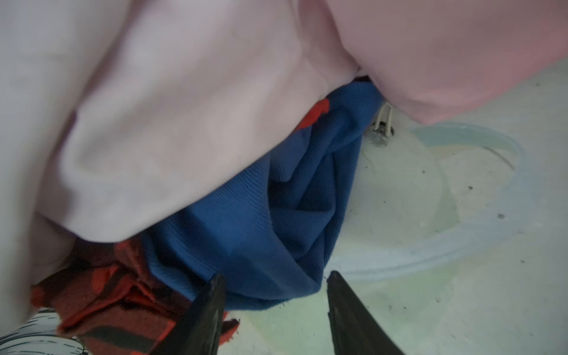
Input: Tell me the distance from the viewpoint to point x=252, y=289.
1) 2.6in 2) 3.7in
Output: 2
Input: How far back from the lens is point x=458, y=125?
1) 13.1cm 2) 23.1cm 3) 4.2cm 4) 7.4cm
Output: 1
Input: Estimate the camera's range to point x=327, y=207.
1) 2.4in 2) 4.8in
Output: 2
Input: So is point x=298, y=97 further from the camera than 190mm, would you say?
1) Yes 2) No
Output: 2
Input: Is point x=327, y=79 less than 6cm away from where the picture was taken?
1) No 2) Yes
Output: 1
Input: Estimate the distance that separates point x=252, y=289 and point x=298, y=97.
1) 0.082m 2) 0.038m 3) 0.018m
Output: 1
